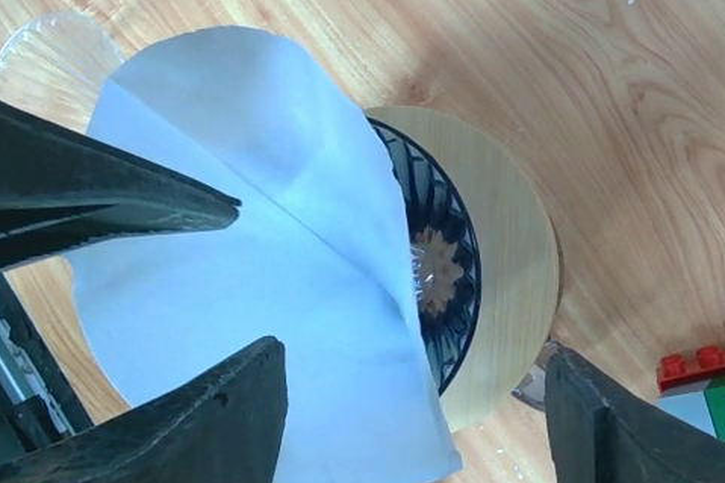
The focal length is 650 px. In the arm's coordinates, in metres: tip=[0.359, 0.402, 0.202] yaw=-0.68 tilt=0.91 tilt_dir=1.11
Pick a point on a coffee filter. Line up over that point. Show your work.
Coffee filter: at (261, 264)
Where the gripper would land: (414, 353)
Error right in the picture ≈ -0.040 m
Error up in the picture ≈ 0.021 m
Picture right, in the arm's axes = (cos(yaw), sin(yaw)) = (cos(-0.68), sin(-0.68)) = (0.778, -0.629)
Picture up, in the arm's axes = (-sin(yaw), cos(yaw)) = (0.629, 0.778)
Move = error right · picture right + error up · picture up = -0.040 · (0.778, -0.629) + 0.021 · (0.629, 0.778) = (-0.018, 0.041) m
Goal = tip + move = (0.359, 0.402) + (-0.018, 0.041) = (0.341, 0.443) m
Distance to move = √((-0.018)² + 0.041²) = 0.045 m
Lined up before the move (within 0.02 m)? 0.045 ≥ 0.02, so no
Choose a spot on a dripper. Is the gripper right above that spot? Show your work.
Dripper: at (456, 233)
Where the gripper would land: (414, 353)
Error right in the picture ≈ 0.004 m
Error up in the picture ≈ 0.029 m
Picture right, in the arm's axes = (cos(yaw), sin(yaw)) = (cos(-0.68), sin(-0.68)) = (0.778, -0.629)
Picture up, in the arm's axes = (-sin(yaw), cos(yaw)) = (0.629, 0.778)
Move = error right · picture right + error up · picture up = 0.004 · (0.778, -0.629) + 0.029 · (0.629, 0.778) = (0.021, 0.020) m
Goal = tip + move = (0.359, 0.402) + (0.021, 0.020) = (0.380, 0.422) m
Distance to move = √(0.021² + 0.020²) = 0.029 m
Lined up (within 0.02 m)? 0.029 ≥ 0.02, so no
